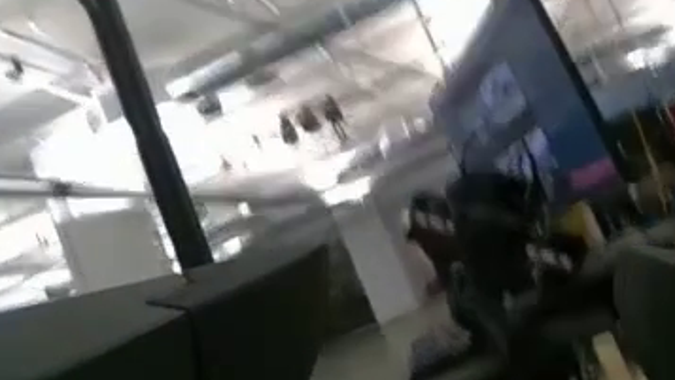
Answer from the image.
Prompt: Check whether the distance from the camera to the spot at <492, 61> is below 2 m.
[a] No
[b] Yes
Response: b

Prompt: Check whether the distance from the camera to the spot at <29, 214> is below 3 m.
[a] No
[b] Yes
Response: a

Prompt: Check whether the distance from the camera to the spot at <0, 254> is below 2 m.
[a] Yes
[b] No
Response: b

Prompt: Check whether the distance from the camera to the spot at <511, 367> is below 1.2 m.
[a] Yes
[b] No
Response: a

